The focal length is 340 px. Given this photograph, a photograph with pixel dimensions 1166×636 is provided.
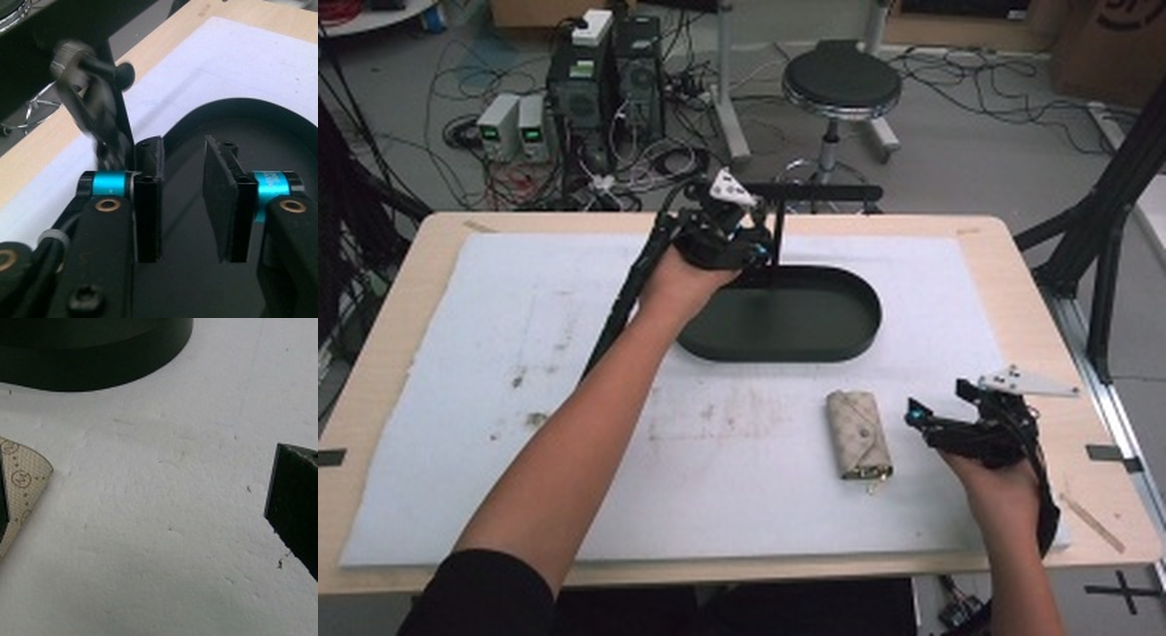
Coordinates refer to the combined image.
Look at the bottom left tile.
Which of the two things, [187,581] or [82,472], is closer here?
[187,581]

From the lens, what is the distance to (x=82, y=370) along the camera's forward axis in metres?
0.198

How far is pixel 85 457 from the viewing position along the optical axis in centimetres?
17.6

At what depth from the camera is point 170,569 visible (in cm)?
13.9

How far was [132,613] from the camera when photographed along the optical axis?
12.8 centimetres

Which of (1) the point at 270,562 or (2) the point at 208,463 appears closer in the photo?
(1) the point at 270,562

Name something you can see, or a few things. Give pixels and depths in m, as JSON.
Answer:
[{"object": "tray wall", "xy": [37, 361], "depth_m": 0.194}, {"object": "pouch", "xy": [28, 479], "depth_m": 0.145}]

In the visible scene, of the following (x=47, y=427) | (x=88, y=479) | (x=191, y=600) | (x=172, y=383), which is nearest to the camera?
(x=191, y=600)

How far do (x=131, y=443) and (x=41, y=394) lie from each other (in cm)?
7.3

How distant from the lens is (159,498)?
0.160 metres

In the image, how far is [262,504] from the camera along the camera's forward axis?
15.8cm

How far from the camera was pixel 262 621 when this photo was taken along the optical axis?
0.418 feet

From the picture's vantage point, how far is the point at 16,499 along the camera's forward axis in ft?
0.457

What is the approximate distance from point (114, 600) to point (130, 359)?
0.449ft

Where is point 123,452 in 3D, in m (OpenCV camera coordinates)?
(-0.019, -0.013, 0.178)

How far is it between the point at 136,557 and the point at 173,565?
16 mm

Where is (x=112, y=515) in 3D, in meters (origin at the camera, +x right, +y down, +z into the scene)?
(-0.021, 0.018, 0.154)
